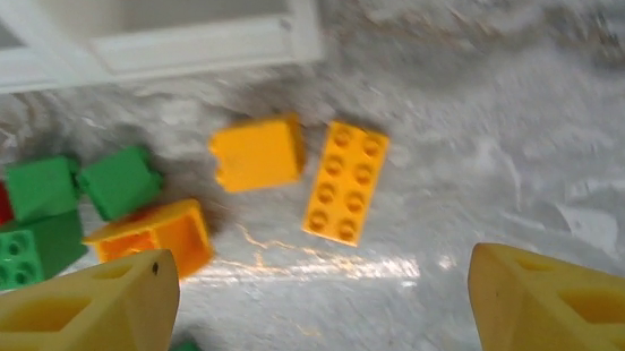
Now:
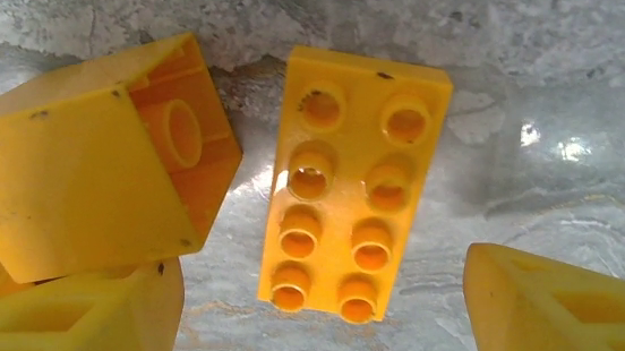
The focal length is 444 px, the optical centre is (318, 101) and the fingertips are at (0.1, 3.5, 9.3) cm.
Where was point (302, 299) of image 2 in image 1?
[323, 229]
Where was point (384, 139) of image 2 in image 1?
[363, 156]
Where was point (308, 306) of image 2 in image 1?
[325, 234]
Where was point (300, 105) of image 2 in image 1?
[333, 141]
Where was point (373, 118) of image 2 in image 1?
[359, 147]
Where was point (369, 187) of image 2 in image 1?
[356, 174]
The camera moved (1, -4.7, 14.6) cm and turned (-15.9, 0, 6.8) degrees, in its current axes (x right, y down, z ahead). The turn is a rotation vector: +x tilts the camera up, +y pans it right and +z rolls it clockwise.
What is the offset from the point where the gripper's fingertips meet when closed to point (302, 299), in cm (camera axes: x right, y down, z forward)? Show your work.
Same point in image 1: (323, 229)
Lens distortion: small
With the camera's turn undone = (323, 229) rotated by (15.9, 0, -6.8) degrees = (330, 101)
Disparity in y = 101 - 299 = -198 px
Pixels from centre = 101 - 101 = 0 px
Depth = (focal length × move down - pixels from centre × move ahead) / disparity = (444 × (-4.7) - 0 × 14.6) / (-198) = (-2086.8 - 0) / (-198) = -2086.8 / (-198) = 10.5 cm
Right of the camera = (x - centre x) × depth / focal length = (302 - 318) × 10.5 / 444 = -0.4 cm
Down from the camera = (y - centre y) × depth / focal length = (299 - 101) × 10.5 / 444 = 4.7 cm
Offset = (right, down, depth) - fingertips = (-0.4, 4.7, 10.5) - (0.1, 3.5, 9.3) = (-0.5, 1.2, 1.2) cm
Would closing now pinch that exact spot? maybe
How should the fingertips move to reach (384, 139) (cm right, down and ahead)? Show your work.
Same point in image 1: (363, 156)
Lens distortion: small
With the camera's turn undone = (363, 156) rotated by (15.9, 0, -6.8) degrees = (362, 26)
Disparity in y = 26 - 139 = -113 px
Pixels from centre = 26 - 101 = -75 px
Depth = (focal length × move down - pixels from centre × move ahead) / disparity = (444 × (-4.7) - (-75) × 14.6) / (-113) = (-2086.8 - (-1095)) / (-113) = -991.8 / (-113) = 8.8 cm
Right of the camera = (x - centre x) × depth / focal length = (384 - 318) × 8.8 / 444 = 1.3 cm
Down from the camera = (y - centre y) × depth / focal length = (139 - 101) × 8.8 / 444 = 0.8 cm
Offset = (right, down, depth) - fingertips = (1.3, 0.8, 8.8) - (0.1, 3.5, 9.3) = (1.2, -2.7, -0.5) cm
Would closing now pinch that exact spot? no
